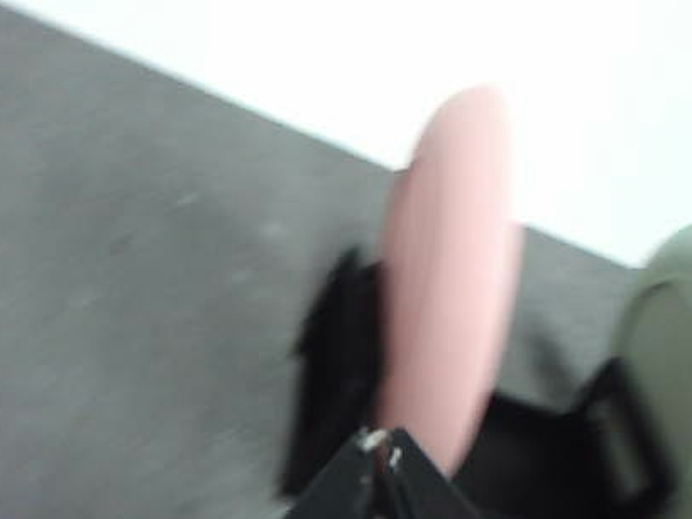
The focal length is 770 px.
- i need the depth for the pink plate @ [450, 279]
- 29.1 centimeters
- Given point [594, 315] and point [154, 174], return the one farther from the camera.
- point [594, 315]
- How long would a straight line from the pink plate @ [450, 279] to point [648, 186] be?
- 58.0 centimeters
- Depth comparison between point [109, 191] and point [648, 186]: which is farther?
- point [648, 186]
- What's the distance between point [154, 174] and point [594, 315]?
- 41.1 centimeters
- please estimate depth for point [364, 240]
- 62.6 centimeters
